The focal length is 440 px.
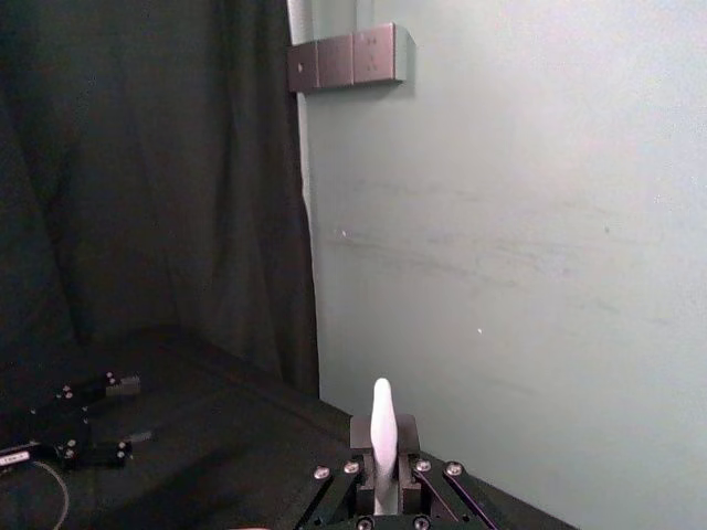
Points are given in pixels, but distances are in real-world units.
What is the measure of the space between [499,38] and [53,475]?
2.789 feet

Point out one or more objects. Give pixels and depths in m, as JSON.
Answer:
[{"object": "dark curtain", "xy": [145, 189], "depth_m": 0.855}]

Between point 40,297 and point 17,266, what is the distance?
6.8 cm

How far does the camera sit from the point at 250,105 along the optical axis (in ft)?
2.954

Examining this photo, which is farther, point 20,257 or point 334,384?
point 334,384

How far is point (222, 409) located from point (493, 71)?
0.662 metres

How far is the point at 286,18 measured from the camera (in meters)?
0.879

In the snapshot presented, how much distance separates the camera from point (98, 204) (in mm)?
816

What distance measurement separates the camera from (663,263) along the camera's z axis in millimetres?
598

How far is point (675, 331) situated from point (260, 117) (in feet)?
2.705

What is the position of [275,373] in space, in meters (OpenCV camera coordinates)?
(-0.191, 0.267, 1.075)

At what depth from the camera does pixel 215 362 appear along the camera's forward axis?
30.49 inches

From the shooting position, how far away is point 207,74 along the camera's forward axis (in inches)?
33.46

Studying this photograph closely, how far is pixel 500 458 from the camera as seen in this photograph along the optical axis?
83.6 centimetres

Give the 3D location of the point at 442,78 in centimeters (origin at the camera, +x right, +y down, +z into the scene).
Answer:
(15.1, -31.7, 73.3)

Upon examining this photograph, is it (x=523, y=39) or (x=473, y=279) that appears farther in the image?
(x=473, y=279)

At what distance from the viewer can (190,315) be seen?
0.974m

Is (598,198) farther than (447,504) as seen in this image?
Yes
